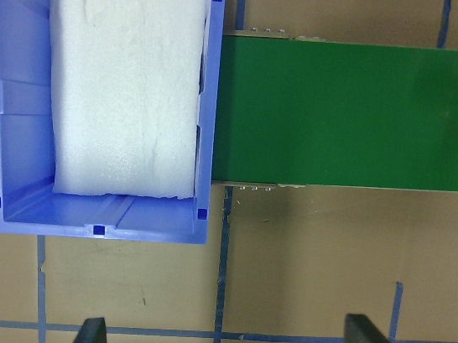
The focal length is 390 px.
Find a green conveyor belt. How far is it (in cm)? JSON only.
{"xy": [313, 112], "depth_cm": 41.0}
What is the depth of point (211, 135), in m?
0.349
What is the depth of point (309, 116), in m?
0.410
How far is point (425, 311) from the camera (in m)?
0.529
